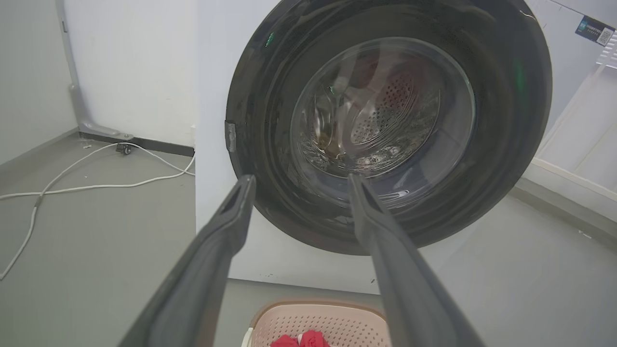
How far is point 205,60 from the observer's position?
0.349 metres

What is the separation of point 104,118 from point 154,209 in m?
0.578

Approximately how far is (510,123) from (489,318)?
0.661m

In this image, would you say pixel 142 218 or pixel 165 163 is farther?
pixel 165 163

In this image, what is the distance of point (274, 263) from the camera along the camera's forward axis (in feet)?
1.933

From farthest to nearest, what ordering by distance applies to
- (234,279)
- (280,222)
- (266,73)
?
(234,279)
(280,222)
(266,73)

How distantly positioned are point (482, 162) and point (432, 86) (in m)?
0.157

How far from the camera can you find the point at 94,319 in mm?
506

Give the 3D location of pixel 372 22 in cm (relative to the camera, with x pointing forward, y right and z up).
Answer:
(32.3, 9.1, 19.8)

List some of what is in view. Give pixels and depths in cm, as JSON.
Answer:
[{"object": "basket", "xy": [317, 323], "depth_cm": 51.6}]

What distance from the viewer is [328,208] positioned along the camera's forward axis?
492mm

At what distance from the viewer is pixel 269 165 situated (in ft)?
1.377

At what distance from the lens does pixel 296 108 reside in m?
0.394

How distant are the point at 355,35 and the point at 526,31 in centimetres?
22.2

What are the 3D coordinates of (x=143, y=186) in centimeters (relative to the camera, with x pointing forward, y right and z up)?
(90.9, -63.8, -8.2)

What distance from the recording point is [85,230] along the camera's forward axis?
697 mm

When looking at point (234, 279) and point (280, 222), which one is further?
point (234, 279)

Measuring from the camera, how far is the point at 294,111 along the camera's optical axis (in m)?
0.394
